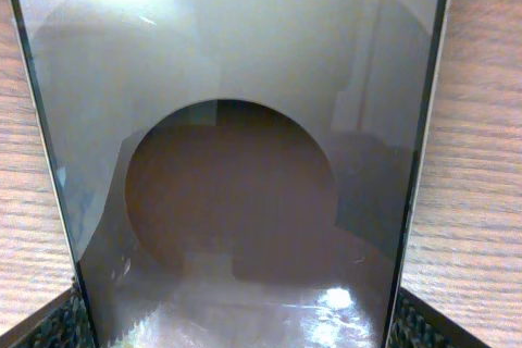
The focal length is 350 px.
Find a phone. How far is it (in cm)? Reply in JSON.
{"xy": [233, 100], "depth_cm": 8.6}
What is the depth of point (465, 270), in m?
0.110
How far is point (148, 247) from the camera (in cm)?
9.6
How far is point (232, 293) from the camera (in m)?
0.100
